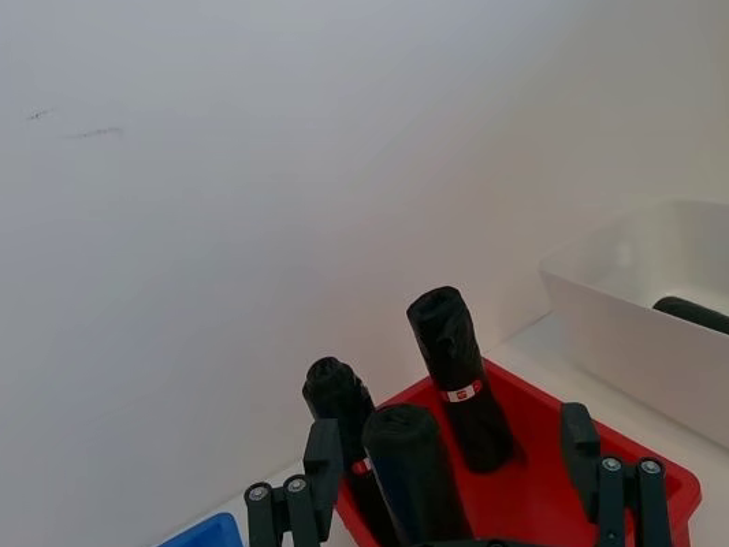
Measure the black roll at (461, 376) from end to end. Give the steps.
True size: about 15.8 cm
Endpoints: (429, 291), (496, 466)
Size in pixels = sqrt((496 - 429)^2 + (466 - 291)^2) = 187 px
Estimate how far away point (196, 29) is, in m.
0.432
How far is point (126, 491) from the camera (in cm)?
46.7
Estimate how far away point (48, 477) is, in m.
0.435
